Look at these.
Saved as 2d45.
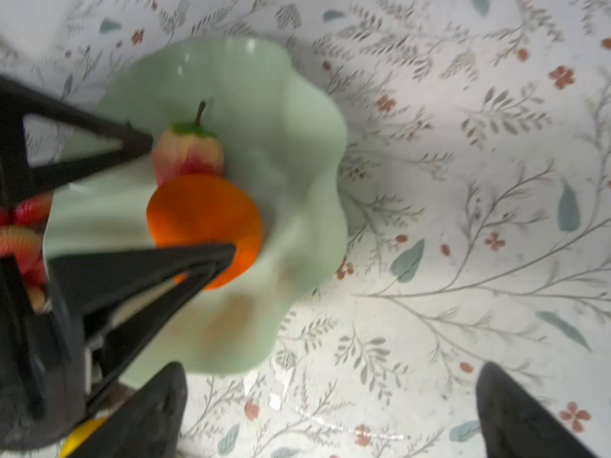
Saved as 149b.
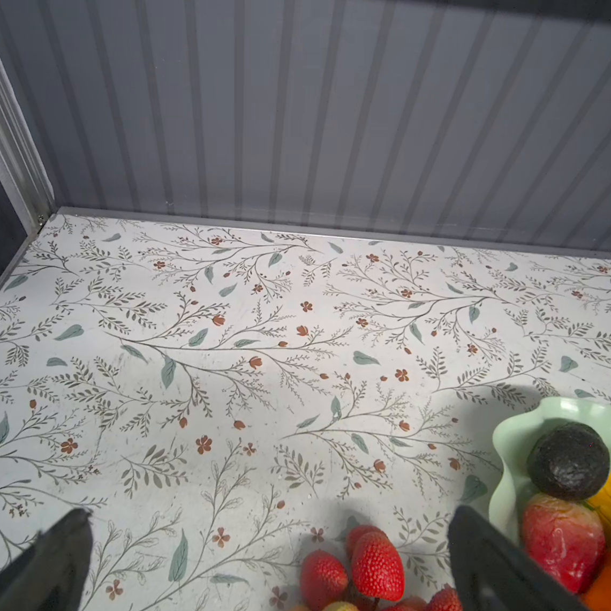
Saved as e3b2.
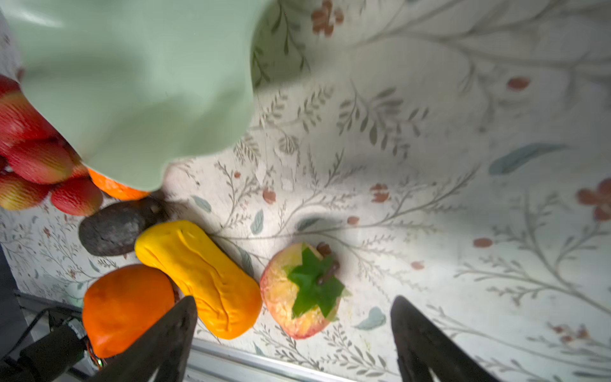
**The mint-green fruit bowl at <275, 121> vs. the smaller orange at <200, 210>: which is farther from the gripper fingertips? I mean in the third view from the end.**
The mint-green fruit bowl.

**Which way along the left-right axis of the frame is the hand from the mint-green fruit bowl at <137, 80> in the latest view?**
Right.

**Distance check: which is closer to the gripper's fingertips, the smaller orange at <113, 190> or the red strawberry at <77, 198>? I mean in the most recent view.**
The smaller orange.

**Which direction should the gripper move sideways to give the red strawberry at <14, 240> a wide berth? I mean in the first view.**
Right.

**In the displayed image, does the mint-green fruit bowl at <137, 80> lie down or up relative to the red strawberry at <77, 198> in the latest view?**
Up.

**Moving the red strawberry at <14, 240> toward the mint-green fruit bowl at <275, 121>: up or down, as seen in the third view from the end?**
Up.

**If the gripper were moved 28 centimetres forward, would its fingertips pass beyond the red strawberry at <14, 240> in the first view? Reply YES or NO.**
YES.

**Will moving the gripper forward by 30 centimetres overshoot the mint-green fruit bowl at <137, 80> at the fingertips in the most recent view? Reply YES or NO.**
YES.

